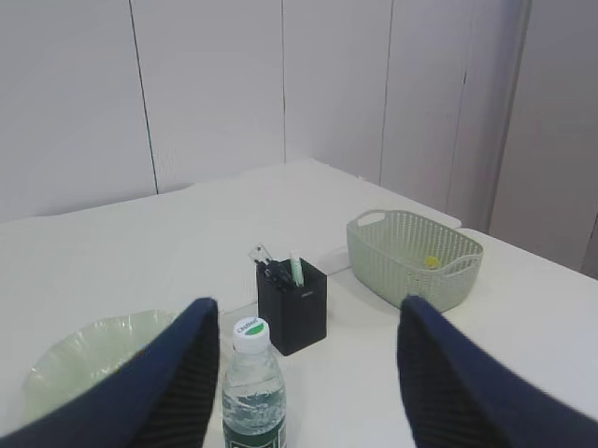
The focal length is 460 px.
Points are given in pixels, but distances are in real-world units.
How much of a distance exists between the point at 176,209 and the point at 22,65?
0.431 metres

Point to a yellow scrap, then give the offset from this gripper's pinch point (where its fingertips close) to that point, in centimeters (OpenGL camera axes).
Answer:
[431, 261], offset (22.7, -6.1, -68.5)

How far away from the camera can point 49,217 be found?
42.04 inches

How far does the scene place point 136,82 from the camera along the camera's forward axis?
1097 millimetres

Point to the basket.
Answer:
(411,256)

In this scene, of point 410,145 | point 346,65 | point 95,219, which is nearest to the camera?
point 95,219

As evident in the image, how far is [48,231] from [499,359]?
0.901m

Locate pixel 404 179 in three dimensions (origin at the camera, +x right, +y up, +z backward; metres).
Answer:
(0.388, 0.108, -1.713)

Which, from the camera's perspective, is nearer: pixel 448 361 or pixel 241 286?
pixel 448 361

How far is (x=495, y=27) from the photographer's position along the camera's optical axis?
5.547 feet

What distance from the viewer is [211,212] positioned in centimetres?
108.5

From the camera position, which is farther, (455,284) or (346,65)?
(346,65)

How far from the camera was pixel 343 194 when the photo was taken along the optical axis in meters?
1.186

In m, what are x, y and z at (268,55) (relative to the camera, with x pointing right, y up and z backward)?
(-0.086, 0.418, -1.254)

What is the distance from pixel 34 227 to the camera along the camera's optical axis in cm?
101.0

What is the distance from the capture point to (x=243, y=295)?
0.767m

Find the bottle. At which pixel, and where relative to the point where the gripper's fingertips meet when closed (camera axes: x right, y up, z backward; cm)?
(252, 391), offset (-4.5, -13.2, -29.1)

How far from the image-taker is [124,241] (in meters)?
0.950

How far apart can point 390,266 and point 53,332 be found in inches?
20.06

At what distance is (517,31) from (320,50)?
89.8 cm
